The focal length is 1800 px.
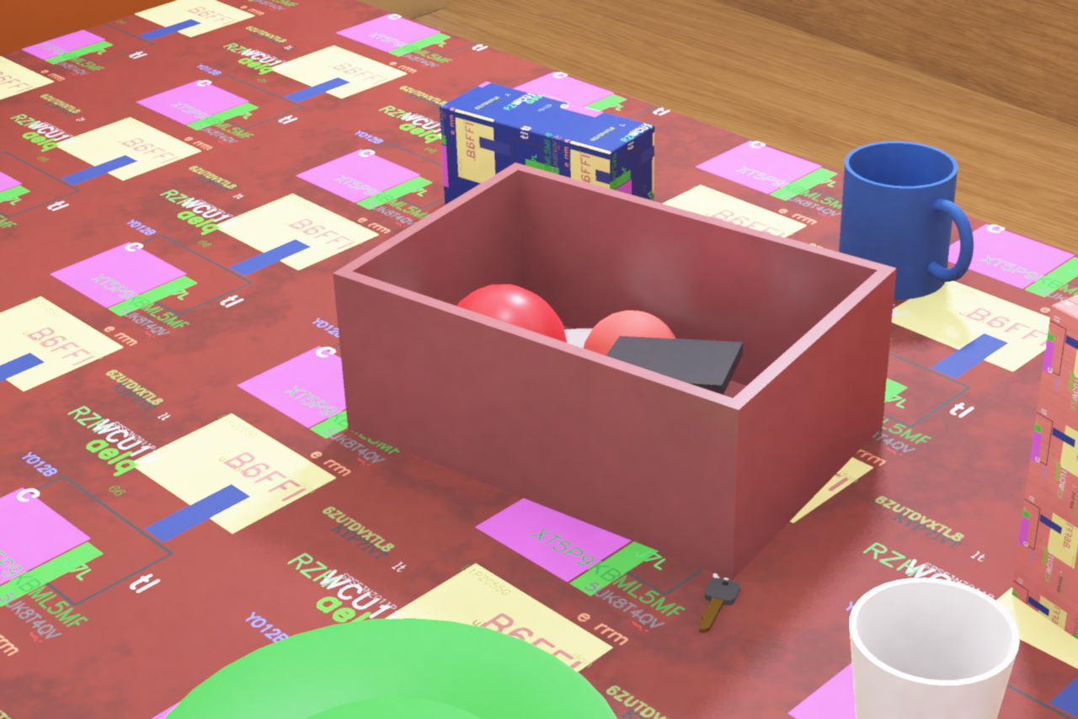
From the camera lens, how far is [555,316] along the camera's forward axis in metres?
1.17

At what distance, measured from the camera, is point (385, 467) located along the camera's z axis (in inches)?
46.44

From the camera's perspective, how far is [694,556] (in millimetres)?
1079

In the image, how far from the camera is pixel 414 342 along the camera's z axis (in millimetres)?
1142

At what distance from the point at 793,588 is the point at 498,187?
14.89 inches

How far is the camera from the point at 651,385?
103.8 cm

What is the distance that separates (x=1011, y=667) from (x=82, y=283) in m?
0.83

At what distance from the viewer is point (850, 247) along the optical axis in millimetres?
1357

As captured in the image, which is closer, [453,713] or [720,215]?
[453,713]

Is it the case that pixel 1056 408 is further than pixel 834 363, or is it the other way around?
pixel 834 363

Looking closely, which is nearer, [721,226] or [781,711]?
[781,711]

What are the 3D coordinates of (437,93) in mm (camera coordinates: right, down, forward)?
(-97, -256, 1725)

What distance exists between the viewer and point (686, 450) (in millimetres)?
1044

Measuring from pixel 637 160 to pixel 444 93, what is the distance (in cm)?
36.4

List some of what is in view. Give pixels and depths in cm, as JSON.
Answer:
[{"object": "key", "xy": [717, 598], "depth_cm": 104.8}]

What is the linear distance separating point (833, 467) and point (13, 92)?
3.219ft

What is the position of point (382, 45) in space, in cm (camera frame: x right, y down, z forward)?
(-16.0, -32.1, 183.8)

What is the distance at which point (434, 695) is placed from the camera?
3.215ft
